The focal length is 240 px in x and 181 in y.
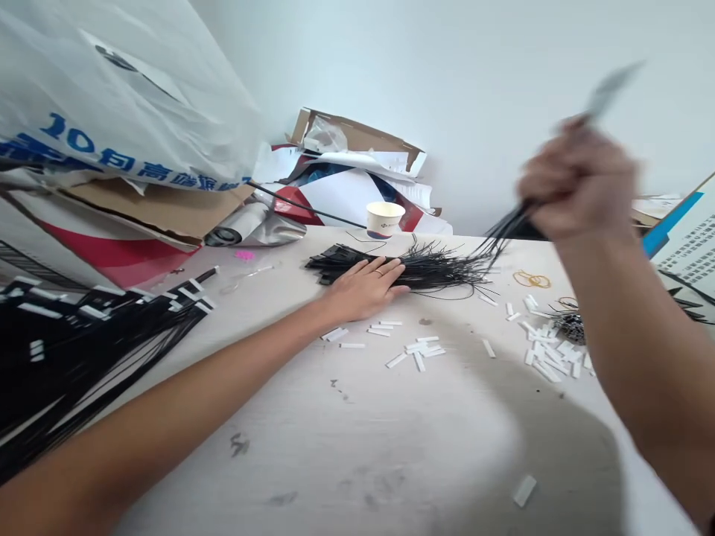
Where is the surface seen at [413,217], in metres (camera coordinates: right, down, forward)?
(0.211, -0.251, 0.891)

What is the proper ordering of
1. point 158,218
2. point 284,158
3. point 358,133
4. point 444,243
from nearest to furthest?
point 158,218, point 444,243, point 284,158, point 358,133

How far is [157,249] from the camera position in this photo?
0.333 metres

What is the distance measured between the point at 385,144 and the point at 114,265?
36.38 inches

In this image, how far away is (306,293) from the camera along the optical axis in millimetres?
354

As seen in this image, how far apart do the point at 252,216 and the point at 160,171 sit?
0.221m

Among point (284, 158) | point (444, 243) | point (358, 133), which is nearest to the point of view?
point (444, 243)

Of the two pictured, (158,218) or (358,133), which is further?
(358,133)

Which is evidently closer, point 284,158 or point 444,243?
point 444,243

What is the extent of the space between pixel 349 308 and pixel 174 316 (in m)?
0.216

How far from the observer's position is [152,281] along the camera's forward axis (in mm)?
339

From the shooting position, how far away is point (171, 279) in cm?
36.2

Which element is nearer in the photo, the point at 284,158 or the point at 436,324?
the point at 436,324

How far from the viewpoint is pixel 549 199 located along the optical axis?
20.6 centimetres

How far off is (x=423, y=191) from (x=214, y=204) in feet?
2.425

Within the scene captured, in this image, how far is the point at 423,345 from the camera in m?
0.293

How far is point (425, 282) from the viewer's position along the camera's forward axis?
38.5 cm

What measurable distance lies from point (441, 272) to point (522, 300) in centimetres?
14.0

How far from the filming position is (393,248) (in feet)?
1.514

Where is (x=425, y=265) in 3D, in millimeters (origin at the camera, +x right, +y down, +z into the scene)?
(121, -7, 421)

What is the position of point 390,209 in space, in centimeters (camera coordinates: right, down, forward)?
(6.3, -14.6, 45.3)

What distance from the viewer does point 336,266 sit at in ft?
1.282

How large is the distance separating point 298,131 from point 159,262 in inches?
28.18
